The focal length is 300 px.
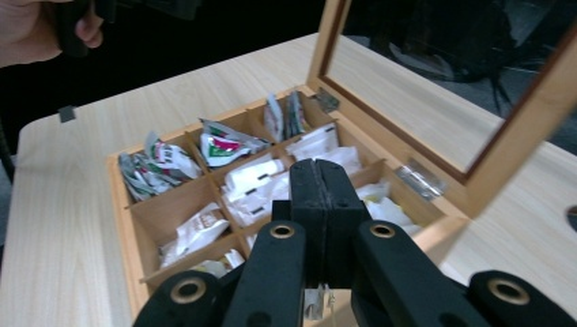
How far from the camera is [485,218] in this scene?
29.7 cm

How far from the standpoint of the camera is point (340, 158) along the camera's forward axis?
0.916 feet

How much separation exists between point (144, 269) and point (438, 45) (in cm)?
27.2

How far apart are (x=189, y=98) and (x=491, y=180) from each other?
43.2 cm

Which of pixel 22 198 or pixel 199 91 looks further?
pixel 199 91

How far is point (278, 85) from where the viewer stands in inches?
19.65

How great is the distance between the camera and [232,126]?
32.4 cm

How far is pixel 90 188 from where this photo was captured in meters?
0.359

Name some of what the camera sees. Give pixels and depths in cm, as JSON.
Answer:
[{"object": "box", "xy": [123, 198], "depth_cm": 24.6}]

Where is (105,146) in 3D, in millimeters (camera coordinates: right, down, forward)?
(-257, -23, 414)

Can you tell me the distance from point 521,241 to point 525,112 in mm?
164

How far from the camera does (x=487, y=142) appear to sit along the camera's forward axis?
7.83 inches

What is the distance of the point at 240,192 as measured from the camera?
0.256m

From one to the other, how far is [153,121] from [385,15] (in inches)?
13.86

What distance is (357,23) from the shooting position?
0.950ft

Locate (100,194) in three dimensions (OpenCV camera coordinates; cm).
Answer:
(-22.4, 3.7, 35.1)

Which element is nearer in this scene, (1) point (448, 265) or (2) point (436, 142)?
(2) point (436, 142)

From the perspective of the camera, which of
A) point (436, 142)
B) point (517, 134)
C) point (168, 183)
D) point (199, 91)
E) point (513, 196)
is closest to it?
point (517, 134)
